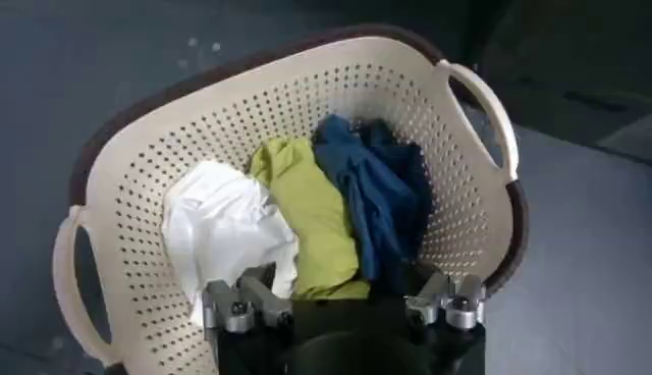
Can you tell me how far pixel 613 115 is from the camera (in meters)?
0.49

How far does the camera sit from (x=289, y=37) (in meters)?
0.64

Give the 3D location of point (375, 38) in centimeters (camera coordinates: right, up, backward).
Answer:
(5.4, 17.2, -37.6)

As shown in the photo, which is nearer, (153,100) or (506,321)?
(153,100)

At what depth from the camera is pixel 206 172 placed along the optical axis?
43.4cm

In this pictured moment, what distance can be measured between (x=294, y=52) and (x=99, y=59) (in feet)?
1.55

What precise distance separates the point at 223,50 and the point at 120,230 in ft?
1.35

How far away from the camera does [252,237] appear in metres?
0.42

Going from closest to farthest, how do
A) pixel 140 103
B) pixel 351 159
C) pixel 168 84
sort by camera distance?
pixel 140 103 < pixel 351 159 < pixel 168 84

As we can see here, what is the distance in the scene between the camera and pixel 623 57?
0.40m

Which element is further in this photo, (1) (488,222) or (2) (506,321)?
(2) (506,321)

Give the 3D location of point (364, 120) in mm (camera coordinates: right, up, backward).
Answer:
(56, 107, -508)

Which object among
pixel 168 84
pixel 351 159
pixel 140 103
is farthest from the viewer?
pixel 168 84

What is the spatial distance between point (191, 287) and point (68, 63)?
20.18 inches

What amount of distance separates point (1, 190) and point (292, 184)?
496 mm

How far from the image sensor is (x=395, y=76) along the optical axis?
415 mm

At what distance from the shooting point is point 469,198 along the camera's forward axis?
0.38 meters

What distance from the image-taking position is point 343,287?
1.352 feet

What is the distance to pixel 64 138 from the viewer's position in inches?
22.65

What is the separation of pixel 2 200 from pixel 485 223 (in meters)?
0.72

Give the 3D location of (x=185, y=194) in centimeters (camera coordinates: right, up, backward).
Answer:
(-17.9, -0.3, -42.5)

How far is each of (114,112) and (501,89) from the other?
25.84 inches
